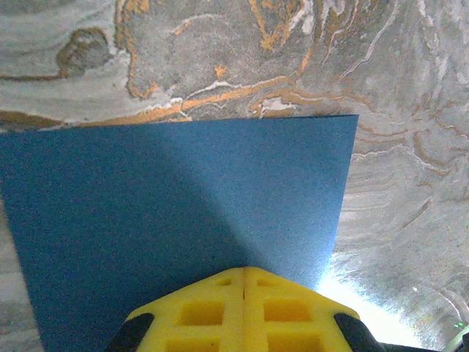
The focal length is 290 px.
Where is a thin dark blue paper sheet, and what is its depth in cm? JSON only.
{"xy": [126, 214], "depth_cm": 6.5}
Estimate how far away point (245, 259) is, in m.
0.091
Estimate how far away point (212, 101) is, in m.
0.068
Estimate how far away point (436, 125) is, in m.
0.128
